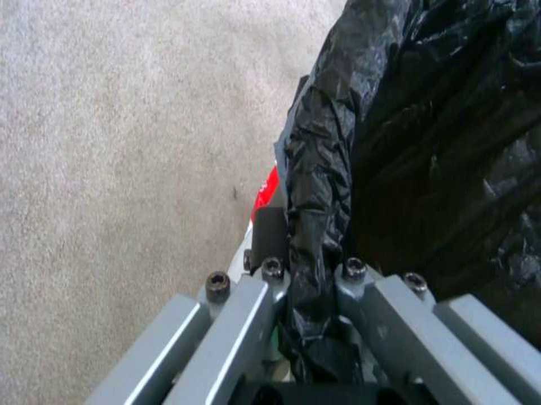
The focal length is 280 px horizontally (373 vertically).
the crinkly black bag near (321, 185) camera distance	101 mm
the point at (473, 338) ↔ the crinkly black bag near (321, 185) distance	56 mm
the point at (107, 246) depth value	343 mm
farther object (the point at (473, 338) | the point at (160, 33))	the point at (160, 33)
Euclidean distance the point at (22, 166) to the point at (232, 131)	283 mm
lens-to-point at (232, 131) distance	479 mm
